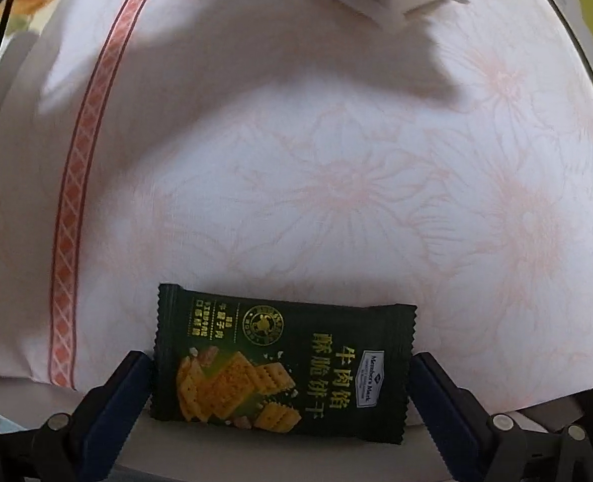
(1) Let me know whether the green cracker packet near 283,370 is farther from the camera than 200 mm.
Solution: no
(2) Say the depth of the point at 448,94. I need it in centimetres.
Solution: 10.2
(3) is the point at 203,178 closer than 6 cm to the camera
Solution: no
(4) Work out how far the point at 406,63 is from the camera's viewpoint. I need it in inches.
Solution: 4.1
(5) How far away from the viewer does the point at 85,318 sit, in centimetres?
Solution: 8.8
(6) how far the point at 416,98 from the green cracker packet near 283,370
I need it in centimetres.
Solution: 10.5
